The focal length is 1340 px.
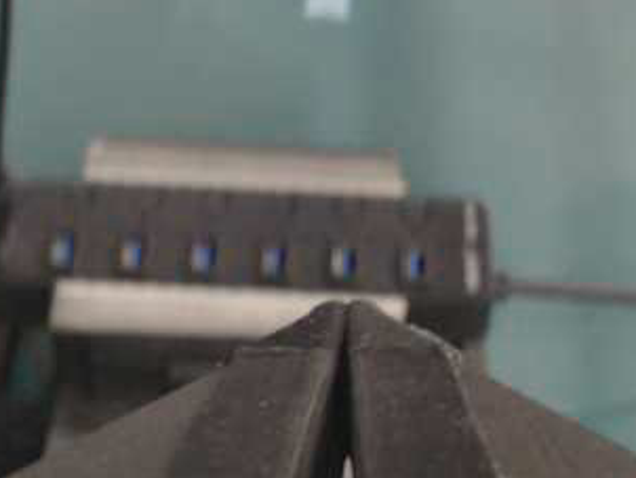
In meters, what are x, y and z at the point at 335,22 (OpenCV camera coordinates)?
(0.008, -0.092, 0.570)

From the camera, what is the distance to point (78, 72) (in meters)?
0.538

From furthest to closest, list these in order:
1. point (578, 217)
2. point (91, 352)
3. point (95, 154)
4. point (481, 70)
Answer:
point (481, 70)
point (578, 217)
point (95, 154)
point (91, 352)

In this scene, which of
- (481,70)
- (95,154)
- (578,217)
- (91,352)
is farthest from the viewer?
(481,70)

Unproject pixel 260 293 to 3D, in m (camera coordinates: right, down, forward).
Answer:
(-0.016, 0.016, 0.383)

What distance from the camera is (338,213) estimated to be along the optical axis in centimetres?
40.8

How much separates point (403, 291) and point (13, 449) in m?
0.122

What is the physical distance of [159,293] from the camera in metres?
0.382

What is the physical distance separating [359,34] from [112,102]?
0.109m

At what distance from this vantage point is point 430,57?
0.555 m

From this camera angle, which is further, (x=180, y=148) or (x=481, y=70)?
(x=481, y=70)

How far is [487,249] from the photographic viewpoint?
39.9cm

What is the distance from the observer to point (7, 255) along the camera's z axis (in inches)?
15.35

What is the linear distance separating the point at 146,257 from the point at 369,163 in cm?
8.2

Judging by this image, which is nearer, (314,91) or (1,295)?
(1,295)

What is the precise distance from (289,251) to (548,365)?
0.333 feet

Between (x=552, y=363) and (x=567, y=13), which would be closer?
(x=552, y=363)

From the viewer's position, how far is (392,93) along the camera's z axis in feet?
1.762

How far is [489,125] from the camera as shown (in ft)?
1.722

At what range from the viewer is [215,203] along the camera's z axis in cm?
41.0

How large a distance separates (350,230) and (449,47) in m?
0.182

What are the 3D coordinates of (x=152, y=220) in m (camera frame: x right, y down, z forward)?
(-0.049, -0.006, 0.403)

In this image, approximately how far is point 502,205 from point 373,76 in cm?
8.7
